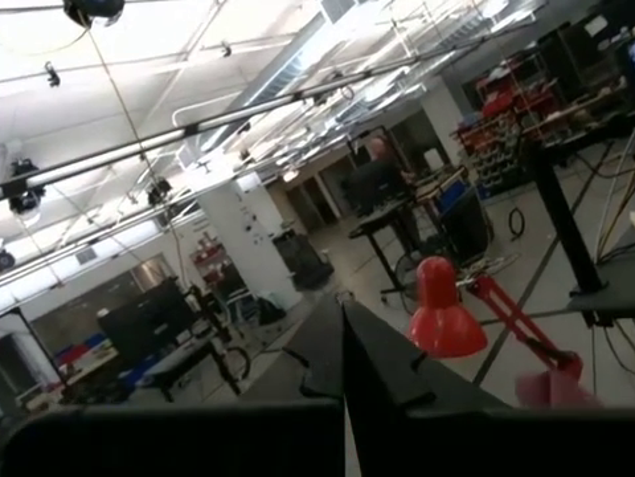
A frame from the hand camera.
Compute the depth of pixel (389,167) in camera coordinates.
That's 177.7 inches.
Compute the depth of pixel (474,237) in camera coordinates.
That's 182.7 inches.
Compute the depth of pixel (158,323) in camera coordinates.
That's 120.5 inches.
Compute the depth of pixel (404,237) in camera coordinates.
That's 185.6 inches.
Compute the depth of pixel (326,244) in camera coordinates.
That's 226.3 inches.
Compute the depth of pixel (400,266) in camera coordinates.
That's 185.6 inches.
